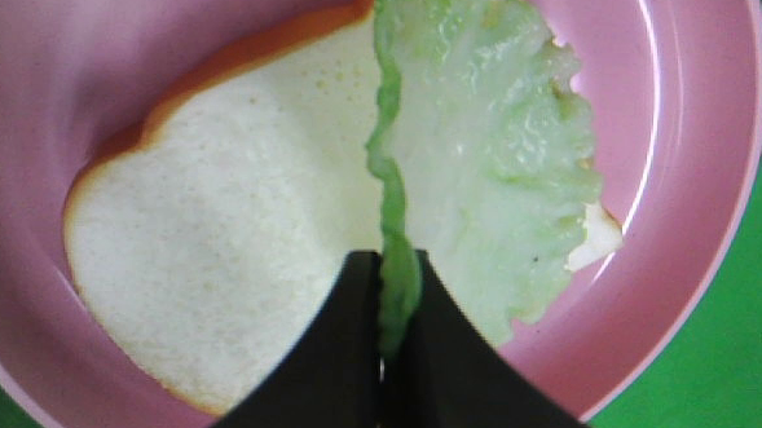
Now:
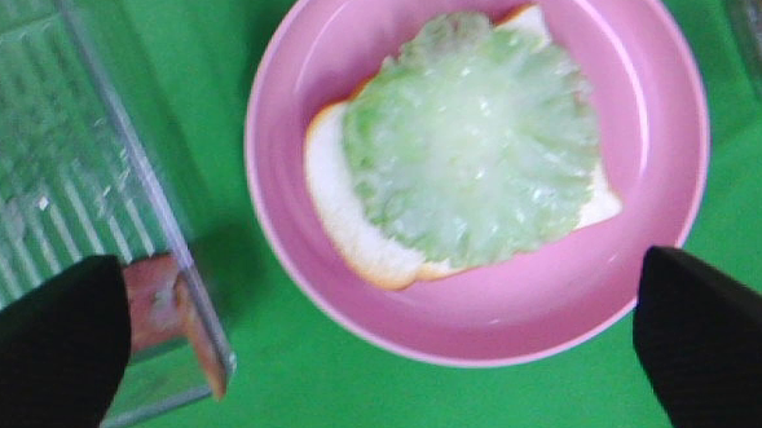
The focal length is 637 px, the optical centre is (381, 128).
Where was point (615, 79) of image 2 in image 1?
[614, 27]
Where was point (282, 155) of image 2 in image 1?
[37, 247]
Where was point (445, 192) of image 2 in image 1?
hidden
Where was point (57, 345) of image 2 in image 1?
on the gripper
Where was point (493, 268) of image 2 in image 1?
hidden
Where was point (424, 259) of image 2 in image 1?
hidden
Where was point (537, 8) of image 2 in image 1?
out of view
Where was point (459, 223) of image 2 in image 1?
hidden
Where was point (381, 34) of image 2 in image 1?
out of view
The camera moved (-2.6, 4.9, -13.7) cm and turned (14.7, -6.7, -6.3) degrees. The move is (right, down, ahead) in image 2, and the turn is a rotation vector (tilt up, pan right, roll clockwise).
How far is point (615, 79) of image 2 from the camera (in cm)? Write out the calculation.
Match in image 1: (614, 27)
Lens distortion: small
Corrected for the turn = (614, 27) rotated by (-14.7, 6.7, 6.3) degrees = (703, 222)
Shift in y = 222 − 79 = 143 px
Pixels from centre = 222 − 128 = 94 px
Depth = (focal length × move down − pixels from centre × move ahead) ÷ shift = (637 × 4.9 − 94 × (-13.7)) ÷ 143 = (3121.3 − (-1287.8)) ÷ 143 = 4409.1 ÷ 143 = 30.8 cm
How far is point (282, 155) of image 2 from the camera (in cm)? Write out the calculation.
Match in image 1: (37, 247)
Lens distortion: small
Corrected for the turn = (37, 247) rotated by (-14.7, 6.7, 6.3) degrees = (87, 379)
Shift in y = 379 − 155 = 224 px
Pixels from centre = 379 − 128 = 251 px
Depth = (focal length × move down − pixels from centre × move ahead) ÷ shift = (637 × 4.9 − 251 × (-13.7)) ÷ 224 = (3121.3 − (-3438.7)) ÷ 224 = 6560 ÷ 224 = 29.3 cm
